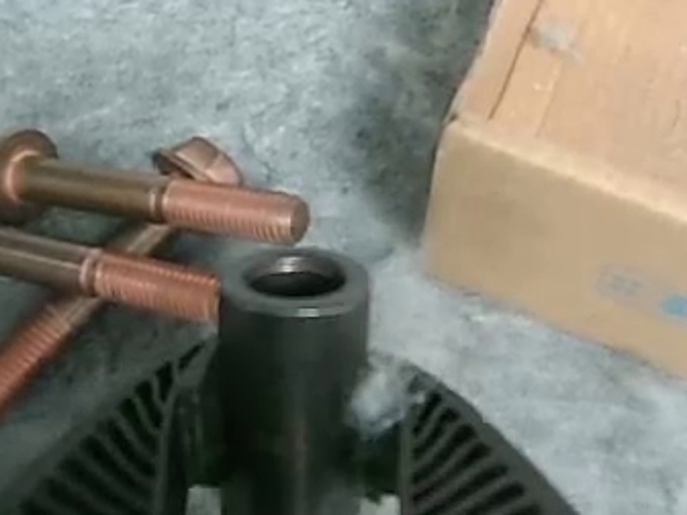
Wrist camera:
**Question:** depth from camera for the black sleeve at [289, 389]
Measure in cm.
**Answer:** 11.3 cm.

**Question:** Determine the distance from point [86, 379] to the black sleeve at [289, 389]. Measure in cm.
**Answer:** 8.0 cm.

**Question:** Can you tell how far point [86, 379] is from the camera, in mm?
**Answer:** 180 mm.

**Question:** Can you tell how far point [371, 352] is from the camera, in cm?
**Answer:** 12.1 cm.

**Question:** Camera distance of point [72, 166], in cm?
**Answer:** 18.6 cm.

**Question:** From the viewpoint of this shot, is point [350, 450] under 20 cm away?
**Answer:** Yep.

